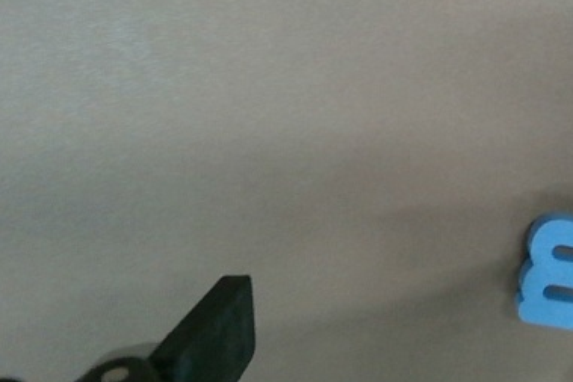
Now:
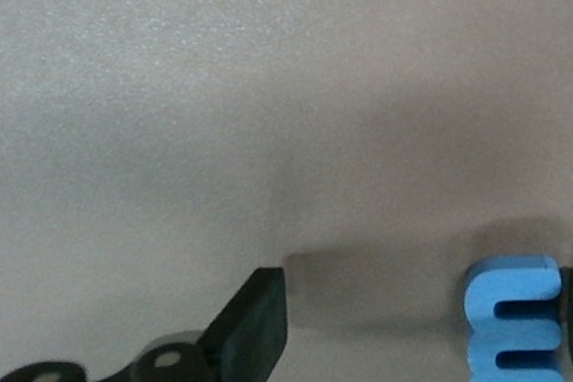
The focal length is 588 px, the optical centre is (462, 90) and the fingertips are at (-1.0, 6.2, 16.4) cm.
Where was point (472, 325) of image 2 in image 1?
[533, 260]
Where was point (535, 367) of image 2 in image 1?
[572, 302]
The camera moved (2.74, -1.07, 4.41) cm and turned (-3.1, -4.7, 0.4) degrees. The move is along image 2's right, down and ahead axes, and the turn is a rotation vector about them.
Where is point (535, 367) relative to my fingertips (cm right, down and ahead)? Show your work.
In image 1: (572, 302)
Lens distortion: small
Corrected for the turn = (572, 302) rotated by (3.1, 4.7, -0.4) degrees = (622, 269)
Shift in y = 269 - 367 = -98 px
Pixels from centre = 269 - 90 = 179 px
Depth = (focal length · move down - pixels from centre · move ahead) / shift = (588 · (-1.07) - 179 · 4.41) / (-98) = (-629.16 - 789.39) / (-98) = -1418.55 / (-98) = 14.5 cm
Right of the camera = (x - centre x) · depth / focal length = (535 - 462) · 14.5 / 588 = 1.8 cm
Down from the camera = (y - centre y) · depth / focal length = (367 - 90) · 14.5 / 588 = 6.8 cm
Offset = (right, down, depth) - fingertips = (1.8, 6.8, 14.5) - (-1.0, 6.2, 16.4) = (2.8, 0.6, -1.9) cm
If I closed now, would that point be between the fingertips? maybe
